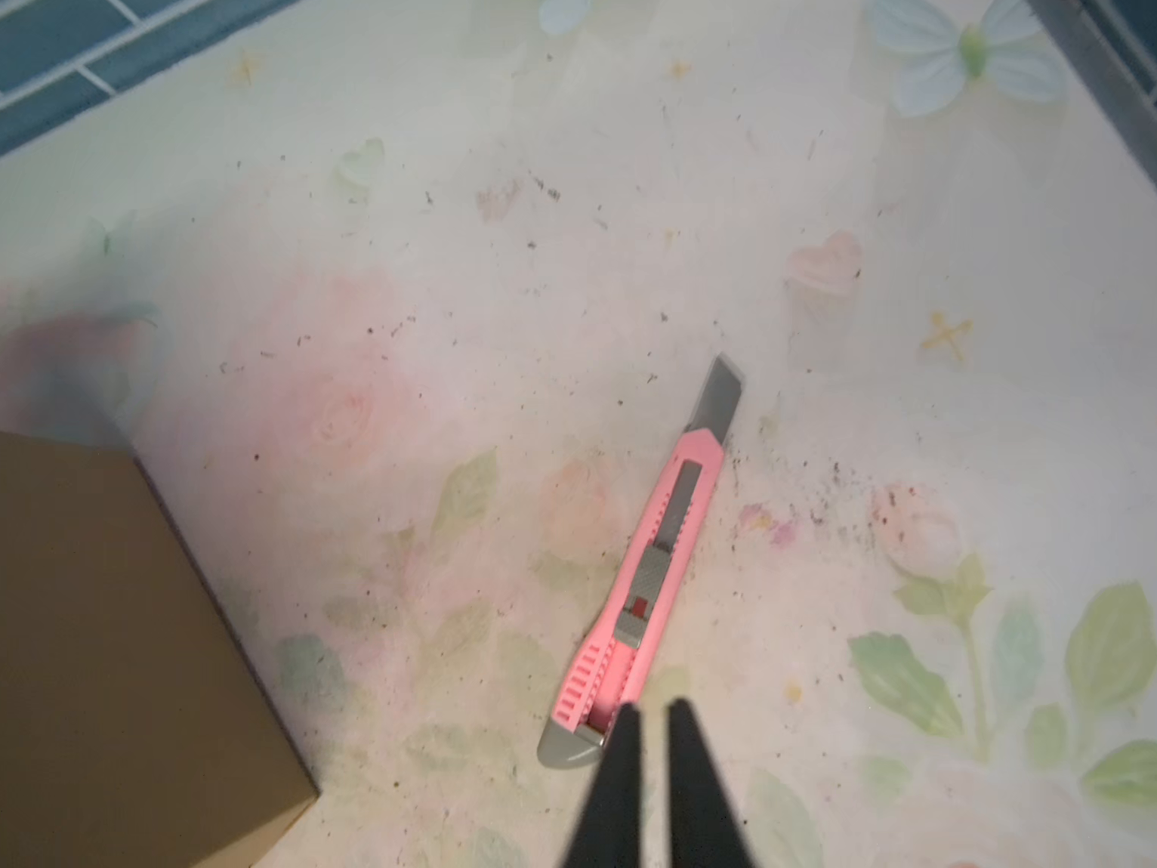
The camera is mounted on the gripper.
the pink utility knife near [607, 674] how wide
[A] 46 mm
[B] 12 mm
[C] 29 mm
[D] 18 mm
C
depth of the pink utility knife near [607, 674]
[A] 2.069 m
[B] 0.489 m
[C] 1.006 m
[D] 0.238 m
D
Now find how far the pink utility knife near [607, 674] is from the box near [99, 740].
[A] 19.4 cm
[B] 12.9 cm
A
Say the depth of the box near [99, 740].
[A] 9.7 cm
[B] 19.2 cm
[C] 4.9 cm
B
